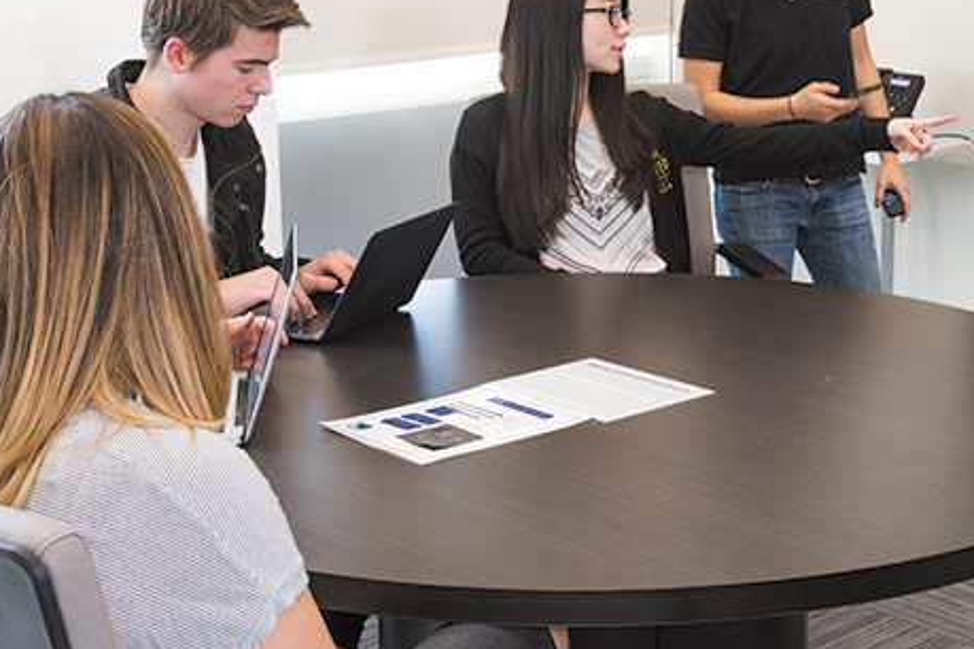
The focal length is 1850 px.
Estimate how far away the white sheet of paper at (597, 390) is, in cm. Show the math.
Edges: (507, 380), (712, 391)
Real size ≈ 27.8 cm
Apparent size = √((712 - 507)² + (391 - 380)²) = 205 px
Distance from the camera = focal length × real size / apparent size = 1850 × 27.8 / 205 = 250.9 cm
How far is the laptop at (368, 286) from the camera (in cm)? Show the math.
Edges: (445, 205), (325, 343)
Real size ≈ 27.5 cm
Apparent size = √((445 - 325)² + (343 - 205)²) = 183 px
Distance from the camera = focal length × real size / apparent size = 1850 × 27.5 / 183 = 278.0 cm
